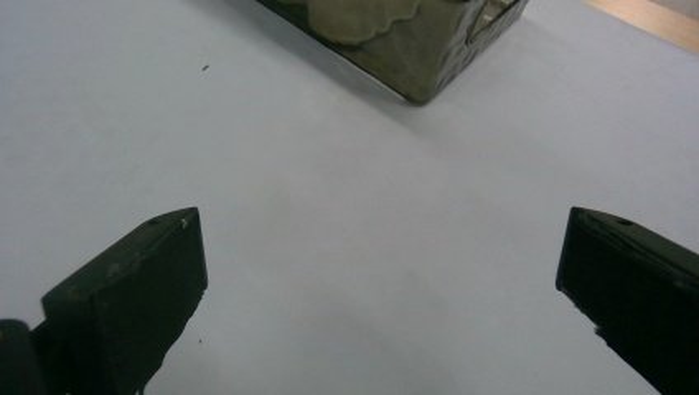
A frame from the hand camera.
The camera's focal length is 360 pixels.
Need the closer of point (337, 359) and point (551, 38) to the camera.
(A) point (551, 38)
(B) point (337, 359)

B

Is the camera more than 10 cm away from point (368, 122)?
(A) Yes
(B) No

A

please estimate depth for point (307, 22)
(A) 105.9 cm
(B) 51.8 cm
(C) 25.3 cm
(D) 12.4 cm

C

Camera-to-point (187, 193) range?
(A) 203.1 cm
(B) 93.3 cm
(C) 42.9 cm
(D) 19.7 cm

D

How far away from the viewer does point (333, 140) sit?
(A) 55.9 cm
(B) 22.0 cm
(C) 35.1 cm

B

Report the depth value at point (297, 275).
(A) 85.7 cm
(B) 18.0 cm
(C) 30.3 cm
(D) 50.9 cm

B

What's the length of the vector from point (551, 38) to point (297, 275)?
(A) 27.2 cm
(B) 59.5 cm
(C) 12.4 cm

A

